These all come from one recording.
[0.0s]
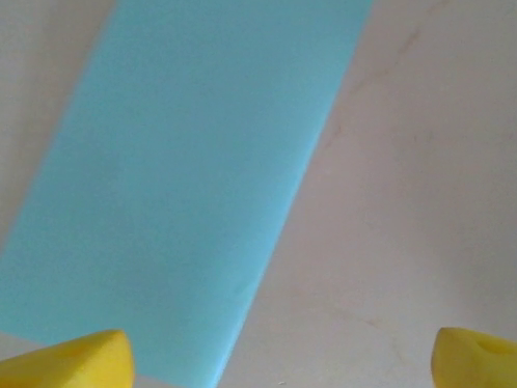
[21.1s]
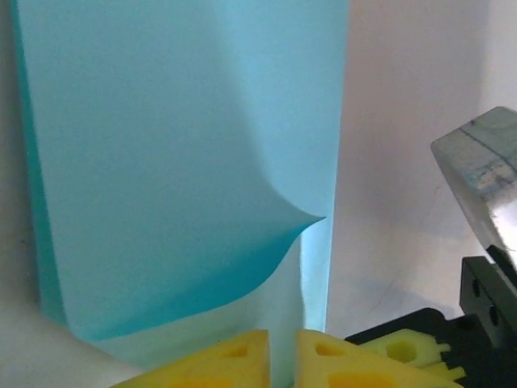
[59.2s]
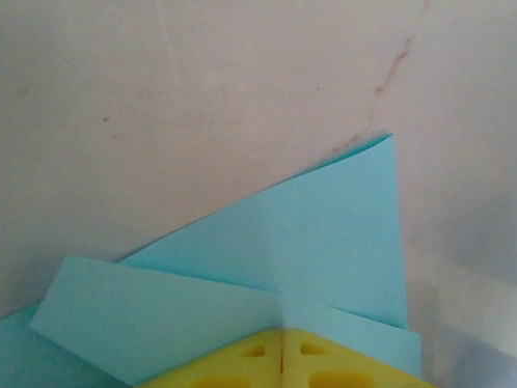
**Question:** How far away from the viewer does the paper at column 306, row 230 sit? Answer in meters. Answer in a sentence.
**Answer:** It's roughly 0.091m from the lens.

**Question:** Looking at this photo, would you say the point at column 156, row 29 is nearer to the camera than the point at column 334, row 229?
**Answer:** Yep

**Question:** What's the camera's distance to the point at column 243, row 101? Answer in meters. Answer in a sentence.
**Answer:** That's 0.075m.

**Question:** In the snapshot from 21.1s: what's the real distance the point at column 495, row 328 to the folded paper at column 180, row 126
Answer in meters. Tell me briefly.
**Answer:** 0.115m

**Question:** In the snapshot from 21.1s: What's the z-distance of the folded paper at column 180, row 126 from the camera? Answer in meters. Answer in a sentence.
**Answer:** It's about 0.095m away.

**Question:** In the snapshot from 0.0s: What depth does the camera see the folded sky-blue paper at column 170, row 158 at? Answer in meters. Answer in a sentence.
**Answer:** That's 0.172m.

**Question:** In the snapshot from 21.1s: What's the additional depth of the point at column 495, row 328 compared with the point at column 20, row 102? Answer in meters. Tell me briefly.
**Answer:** Something like 0.055m.

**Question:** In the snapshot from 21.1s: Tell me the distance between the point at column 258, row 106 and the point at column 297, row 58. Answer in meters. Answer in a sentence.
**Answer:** The distance is about 0.021m.

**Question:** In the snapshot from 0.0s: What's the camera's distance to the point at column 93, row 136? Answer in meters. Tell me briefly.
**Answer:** Somewhere near 0.163m.

